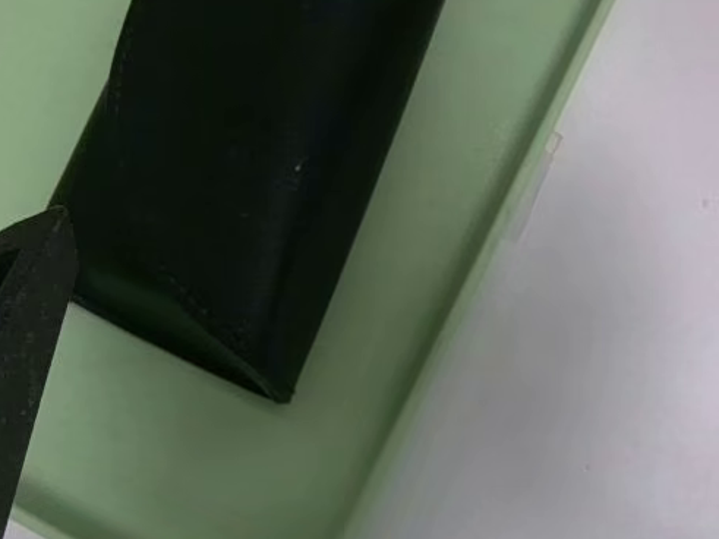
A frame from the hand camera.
Tell me how far into the scene the spot at pixel [369, 456] sits, measured from the camera.
A: 91.5cm
B: 21.8cm
C: 44.7cm
B
Tell me the distance between the spot at pixel [239, 298] and the spot at pixel [489, 315].
A: 4.2cm
B: 6.7cm
C: 2.6cm
D: 10.7cm
B
Tell me the distance from the viewpoint to the spot at pixel [239, 298].
A: 9.2cm
B: 19.2cm
B
